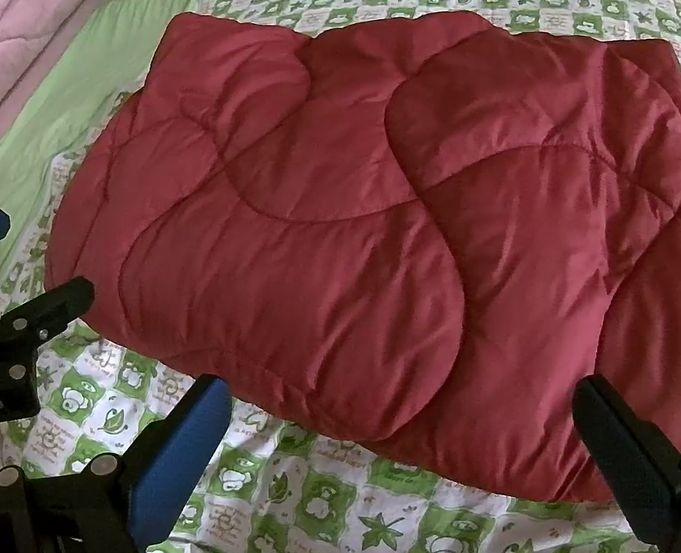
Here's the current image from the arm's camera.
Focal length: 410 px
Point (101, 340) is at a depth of 31cm.
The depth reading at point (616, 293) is 15cm.
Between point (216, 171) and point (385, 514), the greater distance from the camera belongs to point (216, 171).
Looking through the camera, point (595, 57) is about 19cm away.
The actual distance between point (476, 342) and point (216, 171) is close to 19cm.
